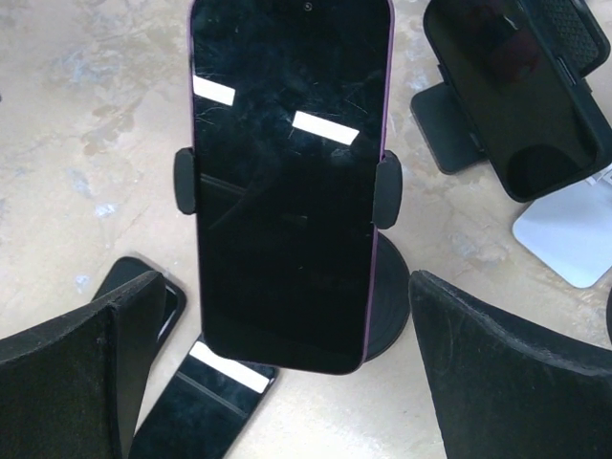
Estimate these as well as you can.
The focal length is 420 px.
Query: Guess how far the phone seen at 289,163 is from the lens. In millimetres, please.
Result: 149 millimetres
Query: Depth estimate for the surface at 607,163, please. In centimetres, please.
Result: 21.4 centimetres
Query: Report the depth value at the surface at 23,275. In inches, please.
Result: 14.9 inches
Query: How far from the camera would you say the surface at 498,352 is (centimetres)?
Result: 8.7 centimetres
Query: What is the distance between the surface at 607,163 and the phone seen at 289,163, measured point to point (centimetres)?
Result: 17.1 centimetres
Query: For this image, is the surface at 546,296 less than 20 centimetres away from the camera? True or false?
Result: False
